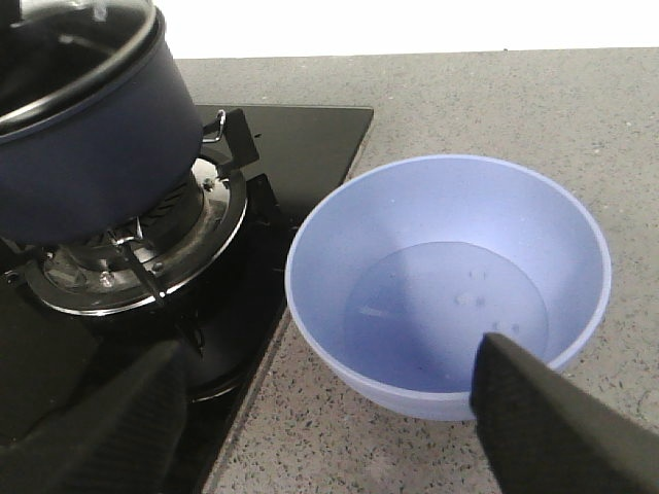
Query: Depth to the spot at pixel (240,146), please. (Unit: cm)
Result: approx. 40.4 centimetres
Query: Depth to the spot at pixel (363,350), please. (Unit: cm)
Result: approx. 28.0 centimetres
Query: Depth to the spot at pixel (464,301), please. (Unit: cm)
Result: approx. 29.5 centimetres
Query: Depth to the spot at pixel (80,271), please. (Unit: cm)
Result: approx. 35.9 centimetres
